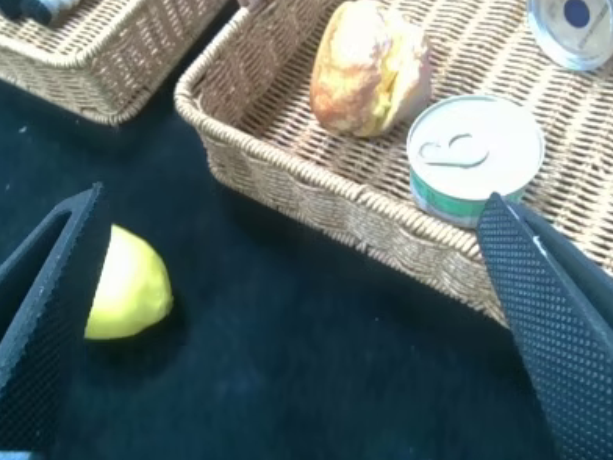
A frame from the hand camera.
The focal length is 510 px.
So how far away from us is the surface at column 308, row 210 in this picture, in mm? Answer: 298 mm
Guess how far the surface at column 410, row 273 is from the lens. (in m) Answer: 0.29 m
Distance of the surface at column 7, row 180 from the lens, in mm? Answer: 372 mm
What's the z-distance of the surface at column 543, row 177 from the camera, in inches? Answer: 12 in
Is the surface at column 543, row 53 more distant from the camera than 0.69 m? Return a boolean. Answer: false
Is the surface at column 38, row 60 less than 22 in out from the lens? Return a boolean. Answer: true
